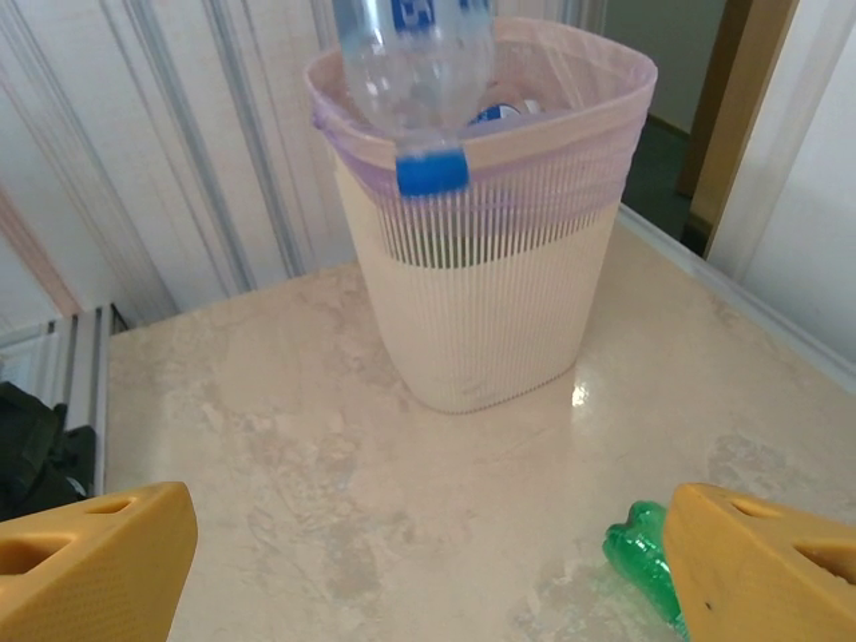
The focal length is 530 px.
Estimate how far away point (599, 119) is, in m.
0.343
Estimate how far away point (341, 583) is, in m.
0.426
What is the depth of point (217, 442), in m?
0.539
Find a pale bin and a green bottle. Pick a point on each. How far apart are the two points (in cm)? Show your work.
Pale bin: pixel (482, 281), depth ≈ 40.7 cm
Green bottle: pixel (642, 555), depth ≈ 37.9 cm
Difference in the image plane ≈ 23.0 cm
Depth difference = 40.7 − 37.9 = 2.8 cm
Total distance = √(difference in the image plane² + depth difference²) = √(23.0² + 2.8²) = 23.2 cm
